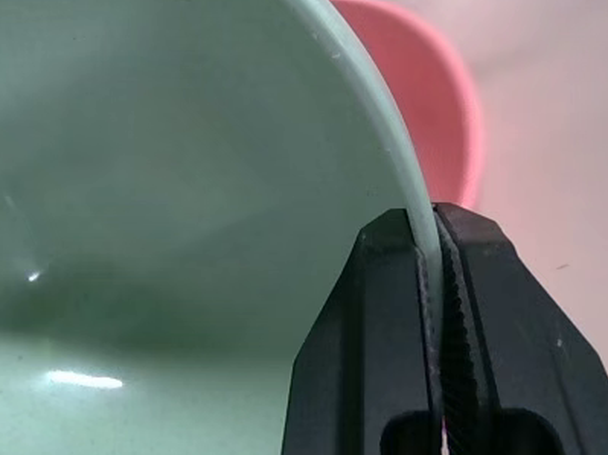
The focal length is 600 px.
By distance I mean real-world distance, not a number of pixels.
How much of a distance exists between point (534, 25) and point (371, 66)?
18.4 cm

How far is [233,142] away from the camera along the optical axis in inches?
4.33

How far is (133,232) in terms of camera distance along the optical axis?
139mm

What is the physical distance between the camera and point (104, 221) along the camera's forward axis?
0.14 meters

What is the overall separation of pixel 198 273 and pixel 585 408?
92 millimetres

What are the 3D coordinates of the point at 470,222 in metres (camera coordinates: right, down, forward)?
(0.022, -0.001, 0.080)

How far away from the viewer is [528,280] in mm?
71

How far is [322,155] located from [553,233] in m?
0.12

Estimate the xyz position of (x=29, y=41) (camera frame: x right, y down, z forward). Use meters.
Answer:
(-0.049, -0.034, 0.111)

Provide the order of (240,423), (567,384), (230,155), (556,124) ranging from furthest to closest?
(556,124), (240,423), (230,155), (567,384)

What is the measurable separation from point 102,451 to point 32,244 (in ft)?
0.17

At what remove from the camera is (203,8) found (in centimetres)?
9.1

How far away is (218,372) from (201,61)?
7.4 cm

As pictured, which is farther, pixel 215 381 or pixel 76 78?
pixel 215 381

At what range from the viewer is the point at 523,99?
0.702 feet

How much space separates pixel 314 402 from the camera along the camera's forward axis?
64 mm

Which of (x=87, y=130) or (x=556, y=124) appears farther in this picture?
(x=556, y=124)

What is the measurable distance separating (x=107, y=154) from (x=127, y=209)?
0.048ft

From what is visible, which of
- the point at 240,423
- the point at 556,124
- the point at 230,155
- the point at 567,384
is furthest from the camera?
the point at 556,124

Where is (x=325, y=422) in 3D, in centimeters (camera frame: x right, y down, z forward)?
(0.2, 2.0, 6.3)

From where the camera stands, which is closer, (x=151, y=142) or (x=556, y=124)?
(x=151, y=142)

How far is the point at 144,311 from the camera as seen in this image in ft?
0.49

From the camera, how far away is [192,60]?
0.332ft
